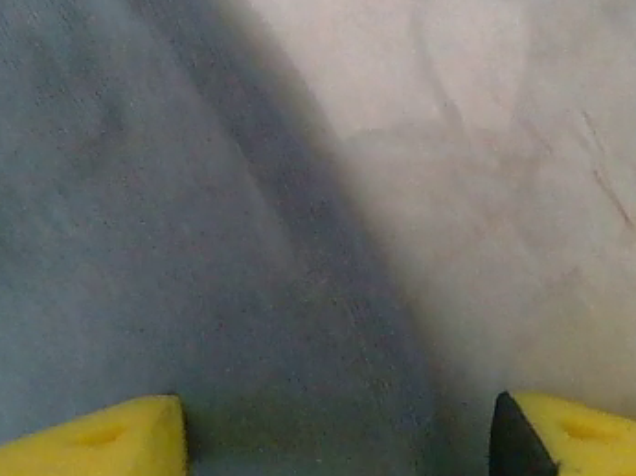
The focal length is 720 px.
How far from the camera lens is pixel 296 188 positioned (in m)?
0.093

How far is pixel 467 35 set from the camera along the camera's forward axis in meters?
0.079

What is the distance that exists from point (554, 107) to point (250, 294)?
0.047 meters

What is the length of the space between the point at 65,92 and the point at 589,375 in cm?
7.8

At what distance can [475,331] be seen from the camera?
0.092m

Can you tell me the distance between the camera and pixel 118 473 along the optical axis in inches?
2.90

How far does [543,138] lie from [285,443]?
0.056 metres

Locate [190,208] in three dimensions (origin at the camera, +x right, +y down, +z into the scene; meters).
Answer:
(-0.018, -0.004, 0.100)

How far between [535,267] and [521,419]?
17 millimetres

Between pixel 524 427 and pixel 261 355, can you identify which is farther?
pixel 261 355

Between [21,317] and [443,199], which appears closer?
[443,199]

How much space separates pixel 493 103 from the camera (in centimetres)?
8.1

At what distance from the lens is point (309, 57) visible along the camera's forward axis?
0.087m

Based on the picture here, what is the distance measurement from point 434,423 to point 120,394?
48mm

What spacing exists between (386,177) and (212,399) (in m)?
0.043

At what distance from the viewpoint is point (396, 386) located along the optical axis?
97 mm

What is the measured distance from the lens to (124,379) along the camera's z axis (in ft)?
0.369

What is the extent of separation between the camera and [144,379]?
111mm

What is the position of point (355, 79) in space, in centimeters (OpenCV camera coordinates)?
(0.5, -1.9, 8.6)

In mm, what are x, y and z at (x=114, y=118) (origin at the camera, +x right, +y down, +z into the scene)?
(-28, -17, 99)

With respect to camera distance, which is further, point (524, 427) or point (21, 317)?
point (21, 317)
